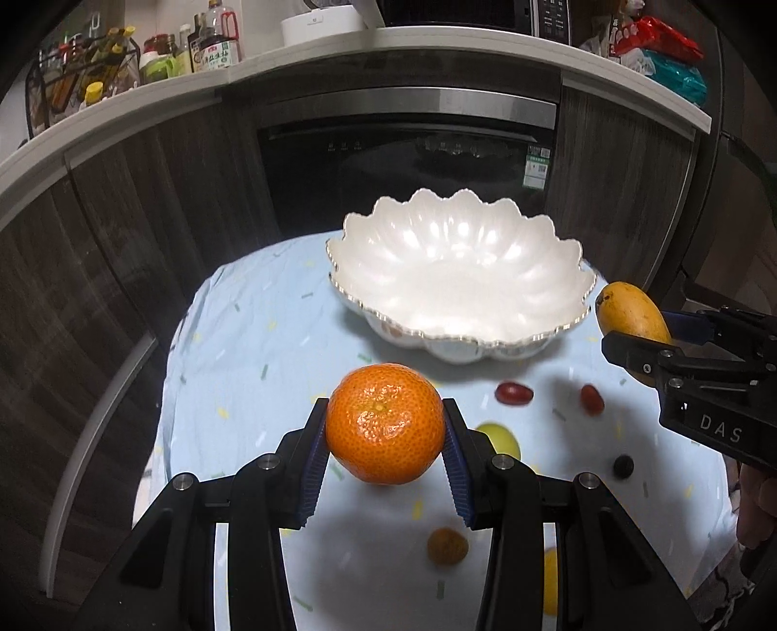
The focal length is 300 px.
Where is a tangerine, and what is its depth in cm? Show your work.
Location: (384, 412)
Opposite edges: (326, 423), (444, 423)
Span in the image = 444 - 326 = 118 px
Actual span ~ 4.0 cm
Depth = focal length * actual span / span in the image = 300 * 4.0 / 118 = 10.2 cm
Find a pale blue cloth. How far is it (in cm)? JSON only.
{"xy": [265, 340], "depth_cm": 29.8}
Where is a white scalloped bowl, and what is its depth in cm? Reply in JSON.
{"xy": [465, 279], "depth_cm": 34.6}
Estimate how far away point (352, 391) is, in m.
0.101
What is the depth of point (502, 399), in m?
0.235
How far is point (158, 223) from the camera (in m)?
0.374
